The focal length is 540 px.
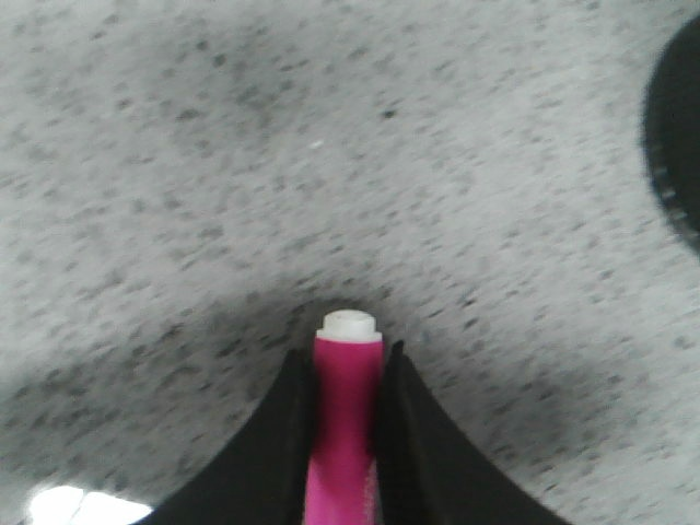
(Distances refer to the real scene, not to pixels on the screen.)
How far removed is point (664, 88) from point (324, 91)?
0.09 meters

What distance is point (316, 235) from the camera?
12.7 centimetres

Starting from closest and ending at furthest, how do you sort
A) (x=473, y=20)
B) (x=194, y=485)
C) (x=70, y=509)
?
(x=194, y=485) → (x=70, y=509) → (x=473, y=20)

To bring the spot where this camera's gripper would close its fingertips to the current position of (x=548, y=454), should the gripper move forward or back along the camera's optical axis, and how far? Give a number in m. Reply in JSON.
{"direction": "forward", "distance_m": 0.018}

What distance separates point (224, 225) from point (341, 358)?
43 millimetres

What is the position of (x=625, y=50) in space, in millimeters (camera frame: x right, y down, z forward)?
(72, -50, 143)

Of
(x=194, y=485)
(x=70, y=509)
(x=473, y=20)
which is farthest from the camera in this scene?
(x=473, y=20)

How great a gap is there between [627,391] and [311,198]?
0.09 m

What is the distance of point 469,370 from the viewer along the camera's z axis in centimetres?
13.2

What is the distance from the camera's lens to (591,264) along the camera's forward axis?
139mm

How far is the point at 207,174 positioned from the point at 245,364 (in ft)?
0.15

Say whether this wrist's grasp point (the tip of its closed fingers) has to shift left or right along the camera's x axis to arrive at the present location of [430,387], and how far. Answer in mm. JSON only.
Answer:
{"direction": "right", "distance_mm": 20}

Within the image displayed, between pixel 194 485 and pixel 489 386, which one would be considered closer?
pixel 194 485

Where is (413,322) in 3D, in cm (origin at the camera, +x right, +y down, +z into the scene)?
(1.5, 2.0, 13.1)

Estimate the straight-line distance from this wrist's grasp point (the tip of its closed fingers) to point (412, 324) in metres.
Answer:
0.03

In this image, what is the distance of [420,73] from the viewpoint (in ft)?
0.44

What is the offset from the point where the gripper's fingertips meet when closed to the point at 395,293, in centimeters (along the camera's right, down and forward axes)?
(1.1, -2.0, 1.4)

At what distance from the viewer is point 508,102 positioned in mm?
137

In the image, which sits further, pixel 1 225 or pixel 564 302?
pixel 564 302

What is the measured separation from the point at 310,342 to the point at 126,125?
64mm

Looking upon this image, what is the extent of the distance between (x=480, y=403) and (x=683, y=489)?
2.38 inches

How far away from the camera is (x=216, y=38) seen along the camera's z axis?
0.410ft

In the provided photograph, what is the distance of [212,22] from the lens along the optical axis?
0.12m

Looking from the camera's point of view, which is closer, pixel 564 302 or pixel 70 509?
pixel 70 509

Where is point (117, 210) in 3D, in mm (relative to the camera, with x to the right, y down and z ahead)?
(-52, -7, 120)

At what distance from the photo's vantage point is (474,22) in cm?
13.6

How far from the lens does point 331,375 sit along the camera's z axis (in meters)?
0.10
